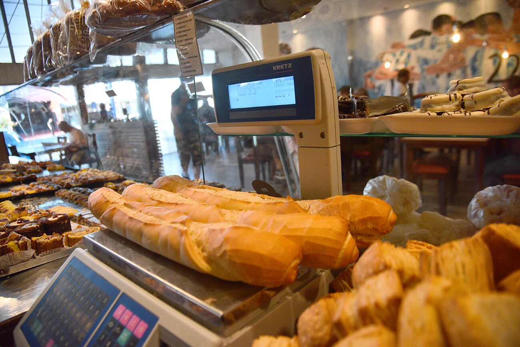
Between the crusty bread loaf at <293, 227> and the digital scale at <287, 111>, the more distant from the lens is the digital scale.
